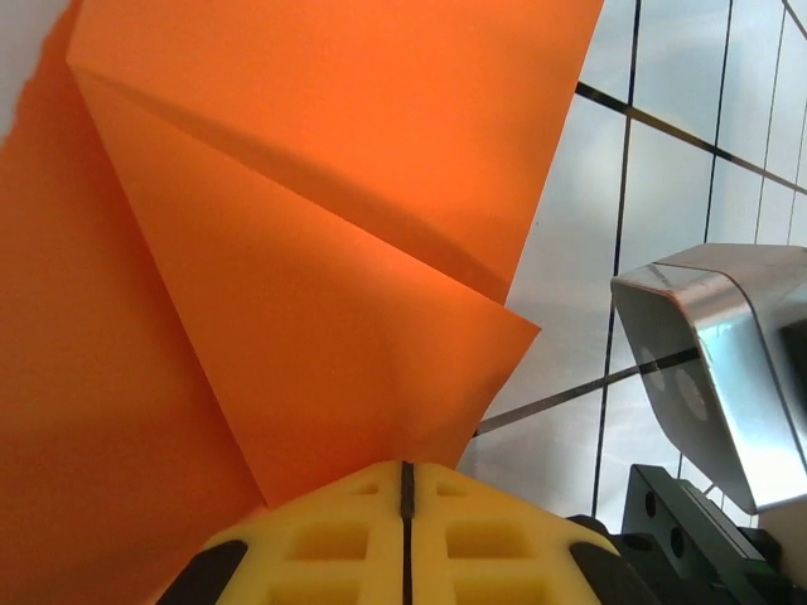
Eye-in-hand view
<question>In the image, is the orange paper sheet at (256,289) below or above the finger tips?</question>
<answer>above</answer>
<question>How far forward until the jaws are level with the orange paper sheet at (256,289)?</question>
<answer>0.3in</answer>
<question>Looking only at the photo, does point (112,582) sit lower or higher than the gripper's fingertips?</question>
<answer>lower</answer>
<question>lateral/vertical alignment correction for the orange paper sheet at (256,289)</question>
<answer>1.0in left and 1.5in up</answer>
